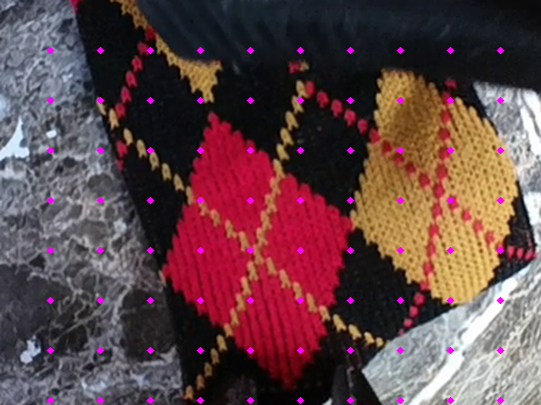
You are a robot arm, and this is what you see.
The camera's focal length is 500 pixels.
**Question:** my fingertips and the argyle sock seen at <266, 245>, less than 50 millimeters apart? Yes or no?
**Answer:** Yes

